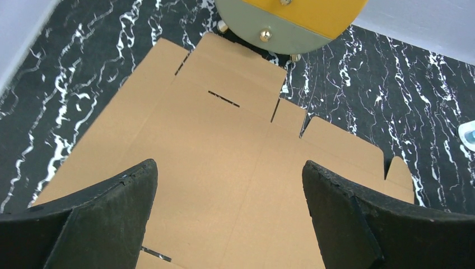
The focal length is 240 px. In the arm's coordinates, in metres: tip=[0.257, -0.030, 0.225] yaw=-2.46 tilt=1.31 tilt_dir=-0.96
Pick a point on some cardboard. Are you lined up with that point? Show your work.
Cardboard: at (201, 117)
Where the gripper would land if lowered vertically: (190, 209)
Offset right in the image ≈ 0.008 m
Offset up in the image ≈ 0.144 m
Image right, in the arm's axes = (cos(yaw), sin(yaw)) = (cos(-2.46), sin(-2.46)) = (-0.777, -0.630)
Image up, in the arm's axes = (-sin(yaw), cos(yaw)) = (0.630, -0.777)
Move = offset right * image right + offset up * image up = 0.008 * (-0.777, -0.630) + 0.144 * (0.630, -0.777) = (0.085, -0.117) m
Target = tip + move = (0.257, -0.030) + (0.085, -0.117) = (0.342, -0.147) m
Length of the move = sqrt(0.085^2 + (-0.117)^2) = 0.145 m
Lined up (within 0.02 m)? 0.145 >= 0.02, so no
